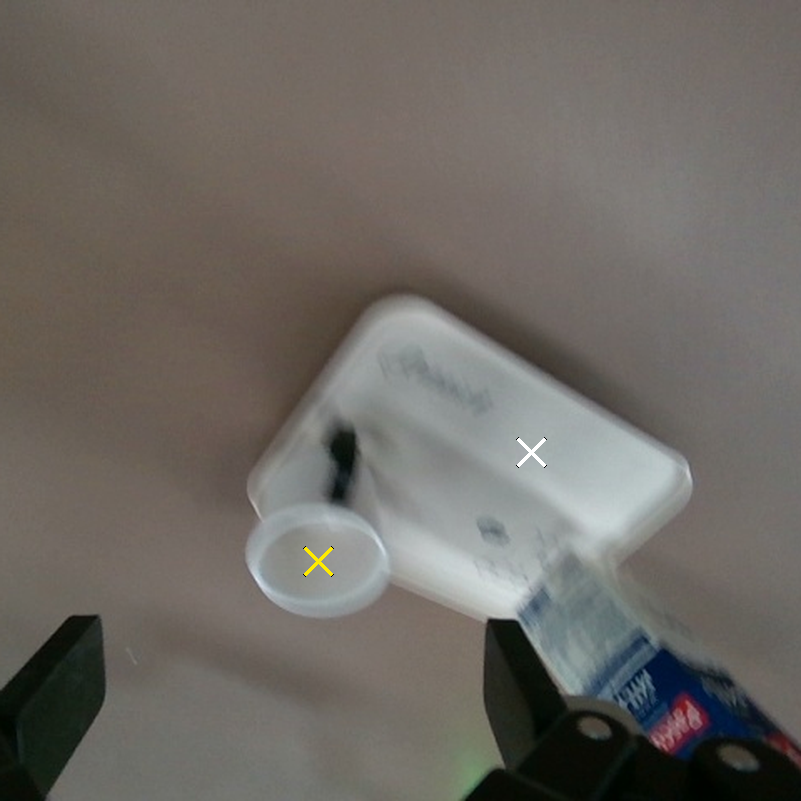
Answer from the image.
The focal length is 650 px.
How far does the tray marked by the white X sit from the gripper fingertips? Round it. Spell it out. Thirty-eight centimetres
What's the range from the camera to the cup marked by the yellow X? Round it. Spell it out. Forty-six centimetres
